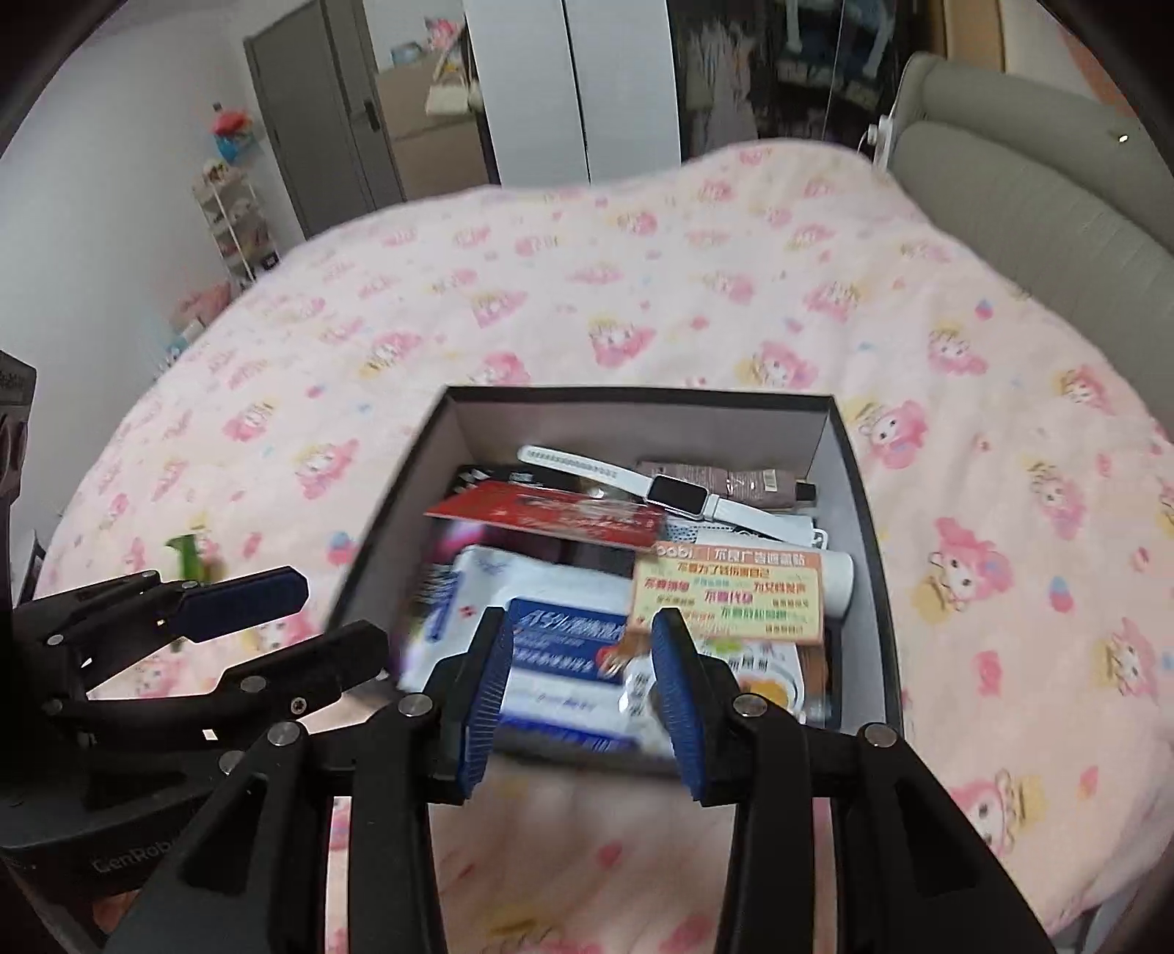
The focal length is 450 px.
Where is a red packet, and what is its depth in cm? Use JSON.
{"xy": [564, 514], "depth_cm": 28.3}
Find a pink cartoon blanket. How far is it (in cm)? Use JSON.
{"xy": [813, 306], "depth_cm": 48.8}
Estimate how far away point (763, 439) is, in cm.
31.5
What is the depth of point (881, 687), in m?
0.170
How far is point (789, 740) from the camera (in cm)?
6.7
